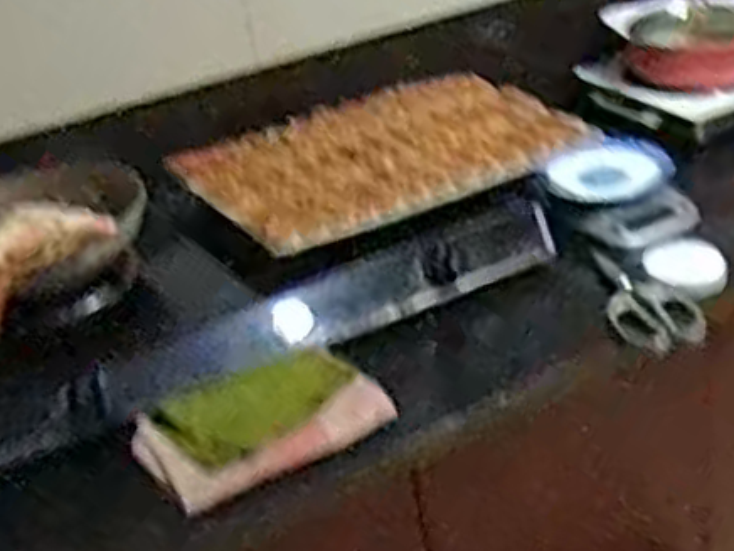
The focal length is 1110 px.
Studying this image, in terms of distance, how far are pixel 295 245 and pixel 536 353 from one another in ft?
1.19

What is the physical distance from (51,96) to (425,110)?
0.60m

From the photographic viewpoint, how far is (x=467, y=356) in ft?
4.32

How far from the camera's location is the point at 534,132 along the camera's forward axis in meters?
1.32

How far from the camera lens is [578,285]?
4.591 ft

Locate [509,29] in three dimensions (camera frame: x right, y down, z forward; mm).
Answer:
(231, -398, 1767)

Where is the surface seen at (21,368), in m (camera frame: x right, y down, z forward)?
(-0.344, 0.092, 1.133)

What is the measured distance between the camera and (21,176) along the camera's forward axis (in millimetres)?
1335

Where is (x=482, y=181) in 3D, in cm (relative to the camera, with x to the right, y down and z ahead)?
(13.8, -11.2, 130.4)

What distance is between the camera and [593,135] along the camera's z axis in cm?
137.9

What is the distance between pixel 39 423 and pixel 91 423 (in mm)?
51

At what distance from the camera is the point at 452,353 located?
4.272 feet

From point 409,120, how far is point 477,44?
0.33m

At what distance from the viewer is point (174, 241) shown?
1342 millimetres

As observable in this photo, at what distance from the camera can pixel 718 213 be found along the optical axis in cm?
159.5

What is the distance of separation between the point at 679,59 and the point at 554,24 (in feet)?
0.68

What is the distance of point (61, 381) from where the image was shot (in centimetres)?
113.4
